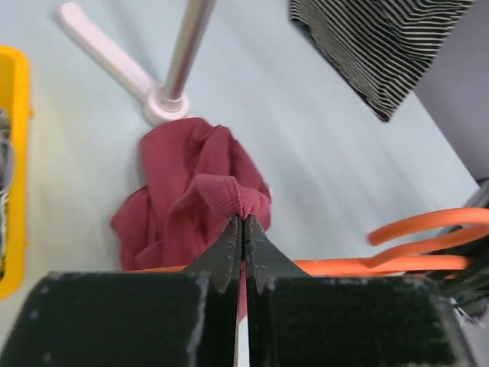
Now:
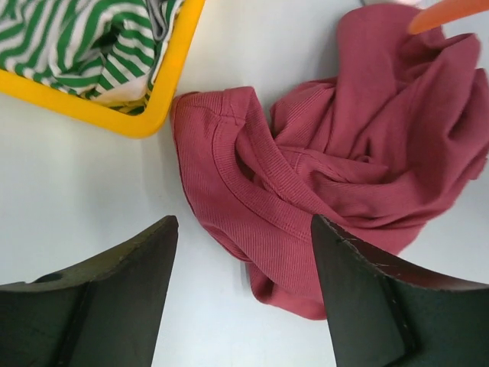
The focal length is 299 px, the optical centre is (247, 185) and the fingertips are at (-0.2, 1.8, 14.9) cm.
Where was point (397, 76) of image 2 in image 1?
[188, 165]
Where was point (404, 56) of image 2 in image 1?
[191, 149]
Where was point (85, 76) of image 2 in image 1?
out of view
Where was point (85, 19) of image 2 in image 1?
out of view
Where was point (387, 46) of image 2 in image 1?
[176, 148]
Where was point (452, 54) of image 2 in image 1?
[211, 141]
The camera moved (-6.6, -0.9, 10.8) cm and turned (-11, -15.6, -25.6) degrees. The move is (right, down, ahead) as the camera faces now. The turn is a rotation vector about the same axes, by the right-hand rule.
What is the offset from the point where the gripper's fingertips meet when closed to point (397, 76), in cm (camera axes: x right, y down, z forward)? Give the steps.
Match in image 1: (188, 165)
Lens distortion: small
Corrected for the turn = (188, 165) rotated by (11, 15.6, 25.6) degrees = (295, 102)
Disparity in x = 295 − 397 = -102 px
Pixels from centre = 295 − 247 = 48 px
Depth = (focal length × move right − pixels from centre × move ahead) / disparity = (299 × (-6.6) − 48 × 10.8) / (-102) = (-1973.4 − 518.4) / (-102) = -2491.8 / (-102) = 24.4 cm
Right of the camera ≈ 12.4 cm
Down from the camera ≈ -9.0 cm
From the fingertips = (right, down, depth) − fingertips = (12.4, -9.0, 24.4) − (-0.2, 1.8, 14.9) = (12.6, -10.8, 9.5) cm
Between the fingers? no
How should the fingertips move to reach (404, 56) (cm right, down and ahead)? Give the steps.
Match in image 1: (191, 149)
Lens distortion: small
Corrected for the turn = (191, 149) rotated by (11, 15.6, 25.6) degrees = (305, 87)
Disparity in x = 305 − 404 = -99 px
Pixels from centre = 305 − 247 = 58 px
Depth = (focal length × move right − pixels from centre × move ahead) / disparity = (299 × (-6.6) − 58 × 10.8) / (-99) = (-1973.4 − 626.4) / (-99) = -2599.8 / (-99) = 26.3 cm
Right of the camera ≈ 14.0 cm
Down from the camera ≈ -11.5 cm
From the fingertips = (right, down, depth) − fingertips = (14.0, -11.5, 26.3) − (-0.2, 1.8, 14.9) = (14.2, -13.3, 11.4) cm
Between the fingers? no
